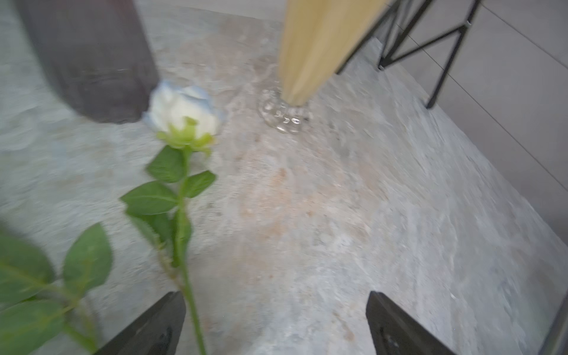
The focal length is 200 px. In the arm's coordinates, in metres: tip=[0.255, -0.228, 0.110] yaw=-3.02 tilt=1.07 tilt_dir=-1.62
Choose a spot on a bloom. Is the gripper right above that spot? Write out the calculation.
Bloom: pixel (180, 115)
Where the gripper would land: (243, 309)
Offset right in the image ≈ -0.083 m
Offset up in the image ≈ 0.149 m
Image right, in the arm's axes = (cos(yaw), sin(yaw)) = (cos(-3.02), sin(-3.02)) = (-0.993, -0.121)
Image up, in the arm's axes = (-sin(yaw), cos(yaw)) = (0.121, -0.993)
Move = offset right × image right + offset up × image up = -0.083 × (-0.993, -0.121) + 0.149 × (0.121, -0.993) = (0.100, -0.138) m
New position = tip + move = (0.255, -0.228) + (0.100, -0.138) = (0.355, -0.366) m
Distance to move = √(0.100² + (-0.138)²) = 0.170 m
Lined up (within 0.02 m)? 0.170 ≥ 0.02, so no
